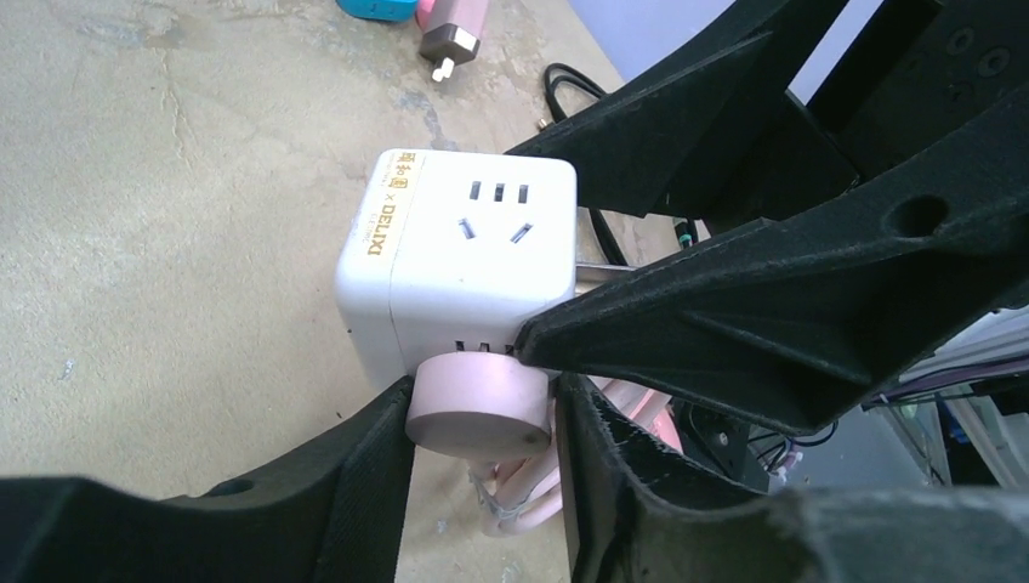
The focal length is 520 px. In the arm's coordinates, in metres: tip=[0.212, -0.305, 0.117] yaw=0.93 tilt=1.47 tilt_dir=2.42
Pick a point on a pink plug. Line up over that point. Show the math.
Pink plug: pixel (477, 411)
Going straight down, the gripper lands at: (494, 381)
Offset right in the image ≈ -0.018 m
Offset up in the image ≈ -0.019 m
Image right, in the arm's axes = (cos(yaw), sin(yaw)) = (cos(0.93), sin(0.93)) = (0.598, 0.802)
Image up, in the arm's axes = (-sin(yaw), cos(yaw)) = (-0.802, 0.598)
Move = offset right · image right + offset up · image up = -0.018 · (0.598, 0.802) + (-0.019) · (-0.802, 0.598) = (0.004, -0.026) m
New position = tip + move = (0.212, -0.305) + (0.004, -0.026) = (0.216, -0.331) m
Distance to move = √(0.004² + (-0.026)²) = 0.026 m
Lined up before moving (within 0.02 m)? 0.026 ≥ 0.02, so no
